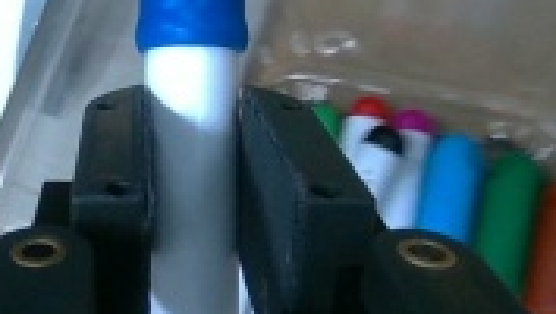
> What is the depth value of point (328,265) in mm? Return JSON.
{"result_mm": 80}
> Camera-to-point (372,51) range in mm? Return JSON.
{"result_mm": 286}
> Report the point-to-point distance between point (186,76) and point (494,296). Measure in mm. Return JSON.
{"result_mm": 52}
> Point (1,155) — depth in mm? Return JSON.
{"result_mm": 162}
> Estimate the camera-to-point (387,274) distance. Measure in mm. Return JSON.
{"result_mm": 73}
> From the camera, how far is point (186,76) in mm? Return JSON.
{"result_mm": 102}
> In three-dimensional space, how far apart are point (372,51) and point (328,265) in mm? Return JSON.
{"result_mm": 216}
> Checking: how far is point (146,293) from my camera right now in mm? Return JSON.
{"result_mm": 79}
